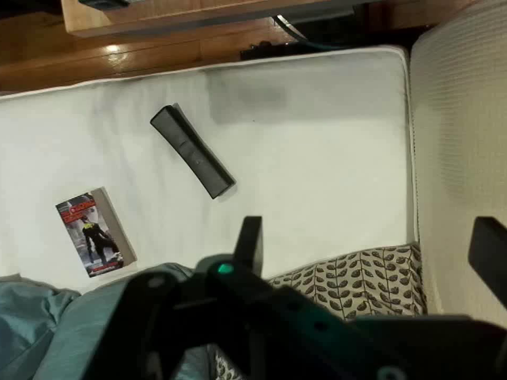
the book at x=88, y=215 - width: 11.2 centimeters
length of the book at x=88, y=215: 17.2 centimeters
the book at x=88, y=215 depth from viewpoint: 80.4 centimeters
